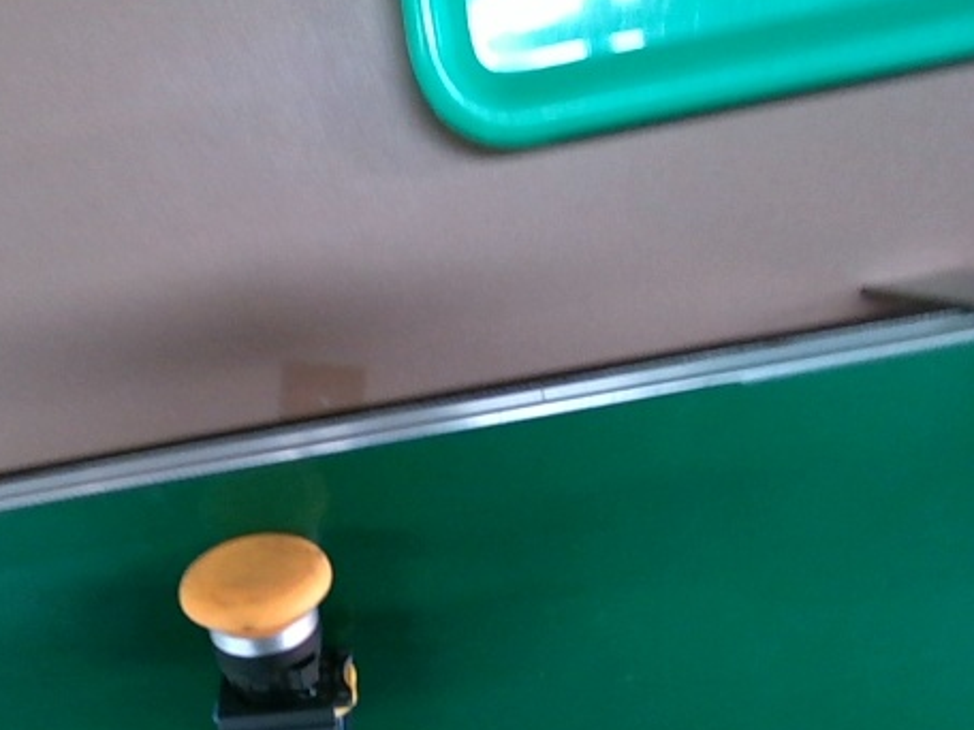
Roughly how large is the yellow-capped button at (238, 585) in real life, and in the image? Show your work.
Actual size ≈ 3.9 cm
Edge pixels: (180, 585), (330, 585)
Size in the image = 330 - 180 = 150 px
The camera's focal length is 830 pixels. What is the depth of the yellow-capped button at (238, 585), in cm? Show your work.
Distance = focal length * actual size / size in the image = 830 * 3.9 / 150 = 21.6 cm
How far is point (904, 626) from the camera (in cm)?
24.3
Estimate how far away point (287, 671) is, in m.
0.212
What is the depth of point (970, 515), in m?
0.233
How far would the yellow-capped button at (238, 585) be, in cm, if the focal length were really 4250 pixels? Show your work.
Distance = focal length * actual size / size in the image = 4250 * 3.9 / 150 = 110.5 cm
